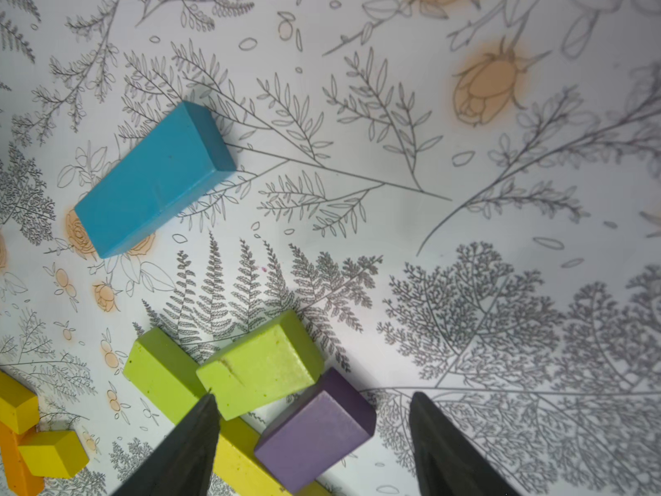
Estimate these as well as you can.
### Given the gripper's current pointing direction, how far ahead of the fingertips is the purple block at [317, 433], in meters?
0.016 m

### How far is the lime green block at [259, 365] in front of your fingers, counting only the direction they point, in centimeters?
2.8 cm

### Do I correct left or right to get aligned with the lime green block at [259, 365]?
Left

